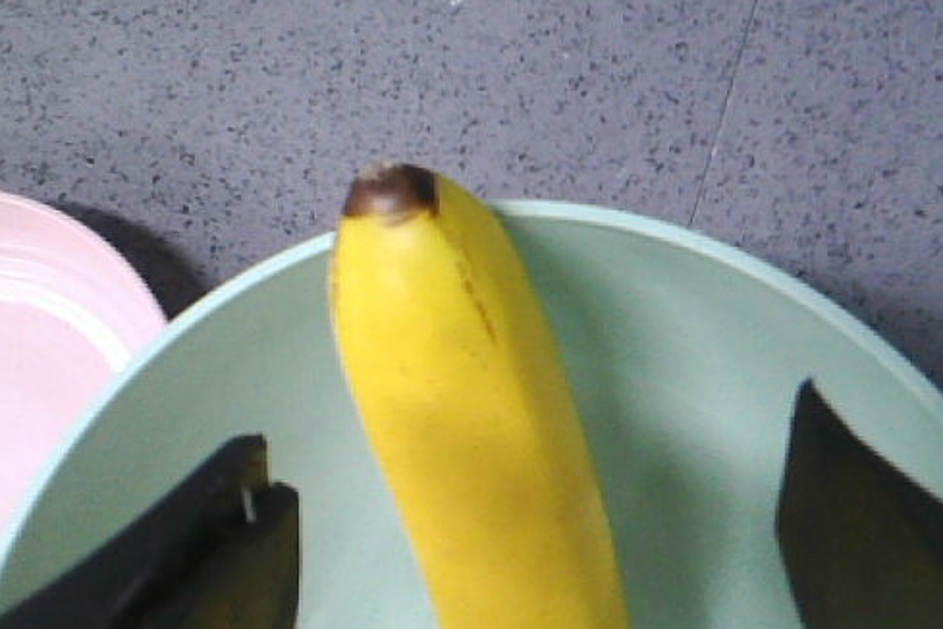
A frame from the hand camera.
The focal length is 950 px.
The bowl @ 693,342 sideways from the fingers: how far? Tell me briefly.
Looks like 3.5 cm to the right.

Teleop check — nudging the hand 15 cm forward, would it still be short of the bowl @ 693,342? Reply YES or NO.
NO

How far is the banana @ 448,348 beyond where the jaws currently end, along the gripper axis? Tell me briefly.
Roughly 4.6 cm ahead of the tips.

Which way to the banana from the tool tip, left or right? Tell me briefly.
Hmm, left.

